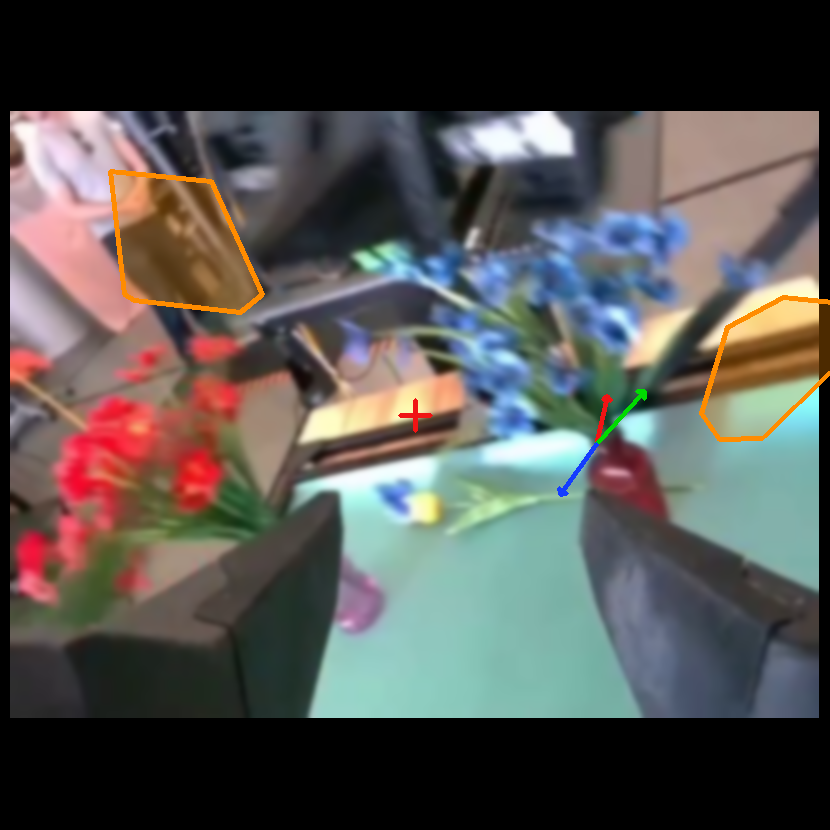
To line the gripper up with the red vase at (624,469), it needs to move 6.6 inches right.
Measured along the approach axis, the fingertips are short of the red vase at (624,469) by 13.0 inches.
